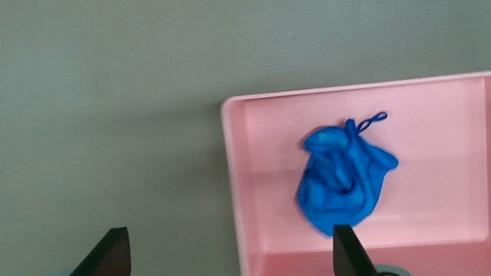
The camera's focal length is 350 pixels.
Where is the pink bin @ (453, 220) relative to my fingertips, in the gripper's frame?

26.8cm right, 11.8cm down, 26.0cm forward

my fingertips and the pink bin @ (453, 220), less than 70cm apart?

Yes

